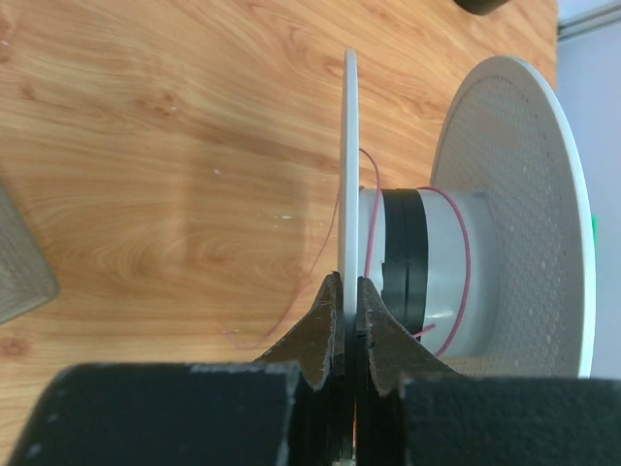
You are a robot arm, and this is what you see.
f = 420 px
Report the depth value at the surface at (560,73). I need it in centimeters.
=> Relative to the camera, the surface at (560,73) sits at a depth of 81.7 centimeters.
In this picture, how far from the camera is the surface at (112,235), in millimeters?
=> From the viewpoint of this photo, the surface at (112,235) is 277 millimeters away.
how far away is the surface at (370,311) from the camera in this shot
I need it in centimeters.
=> Looking through the camera, the surface at (370,311) is about 10.8 centimeters away.
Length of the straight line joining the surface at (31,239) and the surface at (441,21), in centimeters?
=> The segment joining the surface at (31,239) and the surface at (441,21) has a length of 49.3 centimeters.
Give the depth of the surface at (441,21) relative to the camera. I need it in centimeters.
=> The camera sees the surface at (441,21) at a depth of 50.9 centimeters.
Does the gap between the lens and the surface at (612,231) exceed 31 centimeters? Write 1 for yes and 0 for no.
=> 1
